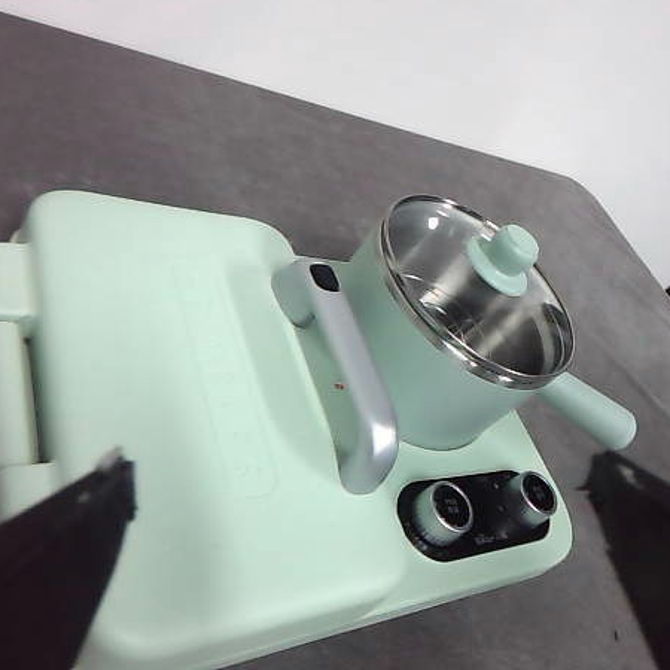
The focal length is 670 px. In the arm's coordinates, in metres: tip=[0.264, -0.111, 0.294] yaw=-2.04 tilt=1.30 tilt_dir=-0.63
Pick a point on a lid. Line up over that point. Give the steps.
Lid: at (463, 271)
Spot straight below the gripper: below the image
Gap right in the image ≈ 0.129 m
Gap up in the image ≈ 0.279 m
Image right, in the arm's axes = (cos(yaw), sin(yaw)) = (cos(-2.04), sin(-2.04)) = (-0.452, -0.892)
Image up, in the arm's axes = (-sin(yaw), cos(yaw)) = (0.892, -0.452)
Move = gap right × image right + gap up × image up = 0.129 × (-0.452, -0.892) + 0.279 × (0.892, -0.452) = (0.191, -0.241) m
New position = tip + move = (0.264, -0.111) + (0.191, -0.241) = (0.455, -0.352) m
Length of the move = √(0.191² + (-0.241)²) = 0.308 m
Lined up before the move (within 0.02 m)? 0.308 ≥ 0.02, so no
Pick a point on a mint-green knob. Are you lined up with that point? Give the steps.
Mint-green knob: at (503, 256)
Spot straight below the gripper: below the image
Gap right in the image ≈ 0.142 m
Gap up in the image ≈ 0.274 m
Image right, in the arm's axes = (cos(yaw), sin(yaw)) = (cos(-2.04), sin(-2.04)) = (-0.452, -0.892)
Image up, in the arm's axes = (-sin(yaw), cos(yaw)) = (0.892, -0.452)
Move = gap right × image right + gap up × image up = 0.142 × (-0.452, -0.892) + 0.274 × (0.892, -0.452) = (0.180, -0.251) m
New position = tip + move = (0.264, -0.111) + (0.180, -0.251) = (0.444, -0.362) m
Length of the move = √(0.180² + (-0.251)²) = 0.309 m
Lined up (within 0.02 m)? 0.309 ≥ 0.02, so no
